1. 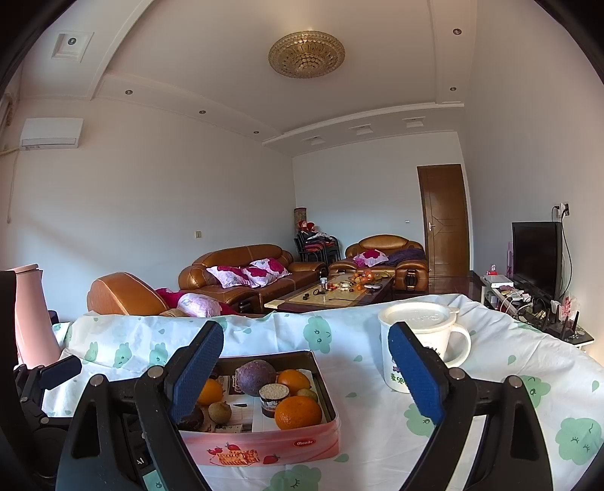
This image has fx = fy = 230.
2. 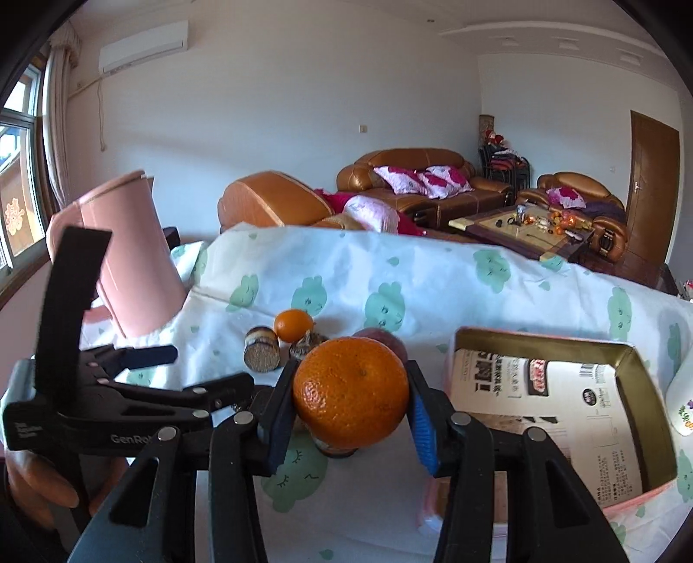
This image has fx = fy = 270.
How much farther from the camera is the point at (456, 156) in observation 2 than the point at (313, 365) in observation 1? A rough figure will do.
2.7 m

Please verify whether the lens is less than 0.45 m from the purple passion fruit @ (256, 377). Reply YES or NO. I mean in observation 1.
YES

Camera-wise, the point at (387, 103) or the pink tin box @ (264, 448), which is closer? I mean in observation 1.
The pink tin box @ (264, 448)

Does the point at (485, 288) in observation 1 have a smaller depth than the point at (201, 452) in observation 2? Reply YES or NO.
NO

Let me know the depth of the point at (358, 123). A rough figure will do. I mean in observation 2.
2.4 m

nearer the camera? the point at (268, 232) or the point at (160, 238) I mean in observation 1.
The point at (160, 238)

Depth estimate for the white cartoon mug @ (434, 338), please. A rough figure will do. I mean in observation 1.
0.2 m

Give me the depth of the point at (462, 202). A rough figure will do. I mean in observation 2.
2.3 m

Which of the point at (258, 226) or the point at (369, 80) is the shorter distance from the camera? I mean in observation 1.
The point at (369, 80)

